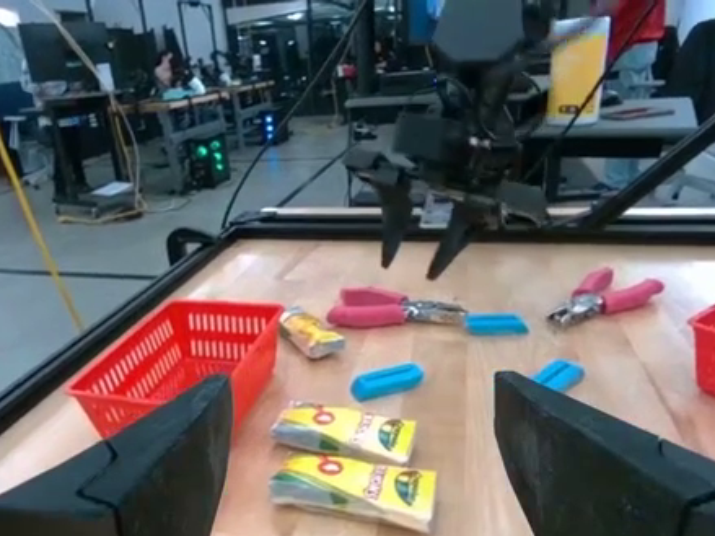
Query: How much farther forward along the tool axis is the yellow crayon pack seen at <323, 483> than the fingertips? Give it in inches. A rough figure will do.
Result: 6
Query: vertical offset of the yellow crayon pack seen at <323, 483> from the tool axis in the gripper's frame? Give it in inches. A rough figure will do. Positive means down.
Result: 6
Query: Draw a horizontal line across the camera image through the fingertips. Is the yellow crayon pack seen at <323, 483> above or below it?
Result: below
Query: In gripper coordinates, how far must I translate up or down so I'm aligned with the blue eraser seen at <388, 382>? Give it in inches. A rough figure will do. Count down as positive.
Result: 6
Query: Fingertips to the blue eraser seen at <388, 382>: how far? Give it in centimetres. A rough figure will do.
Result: 31
